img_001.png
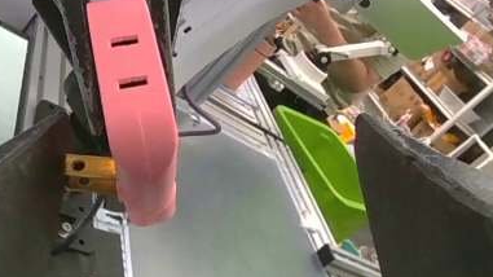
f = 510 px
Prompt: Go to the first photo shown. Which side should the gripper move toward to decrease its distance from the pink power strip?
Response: left

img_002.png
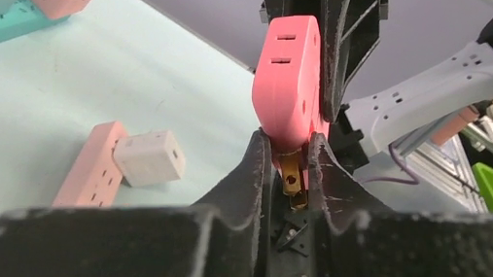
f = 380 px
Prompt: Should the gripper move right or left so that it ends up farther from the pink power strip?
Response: right

